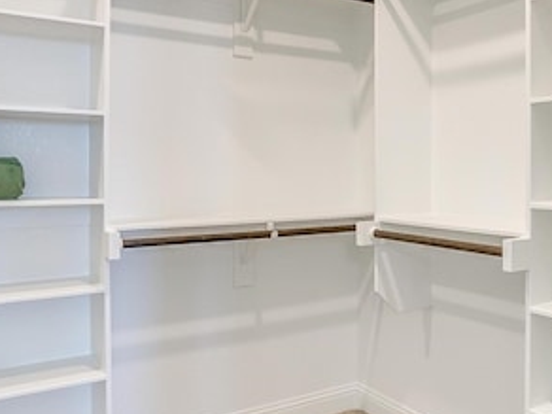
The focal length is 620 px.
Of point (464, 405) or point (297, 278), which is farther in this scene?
point (297, 278)

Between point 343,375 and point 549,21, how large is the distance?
199 centimetres

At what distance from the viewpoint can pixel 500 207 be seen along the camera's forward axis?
85.6 inches

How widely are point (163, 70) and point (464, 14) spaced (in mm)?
1224

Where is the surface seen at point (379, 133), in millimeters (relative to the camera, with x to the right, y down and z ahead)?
(408, -290, 2391)

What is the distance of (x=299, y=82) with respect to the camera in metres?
2.85

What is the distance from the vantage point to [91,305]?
98.6 inches

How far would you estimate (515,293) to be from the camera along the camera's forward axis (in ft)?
6.99

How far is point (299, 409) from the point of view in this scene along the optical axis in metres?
2.93

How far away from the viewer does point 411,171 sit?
8.02 ft

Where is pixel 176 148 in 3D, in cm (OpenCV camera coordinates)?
(-39, -24, 265)

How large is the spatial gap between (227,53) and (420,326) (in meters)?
1.43

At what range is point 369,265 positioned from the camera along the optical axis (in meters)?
3.02

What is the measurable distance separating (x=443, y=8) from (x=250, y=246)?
4.28 ft

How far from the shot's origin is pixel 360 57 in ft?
9.61

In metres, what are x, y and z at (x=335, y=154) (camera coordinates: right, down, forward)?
(0.29, -0.25, 2.95)

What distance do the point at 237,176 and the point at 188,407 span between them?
0.98 metres

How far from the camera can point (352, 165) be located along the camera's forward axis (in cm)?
299

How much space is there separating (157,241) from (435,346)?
47.0 inches

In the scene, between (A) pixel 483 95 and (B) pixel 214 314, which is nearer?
(A) pixel 483 95
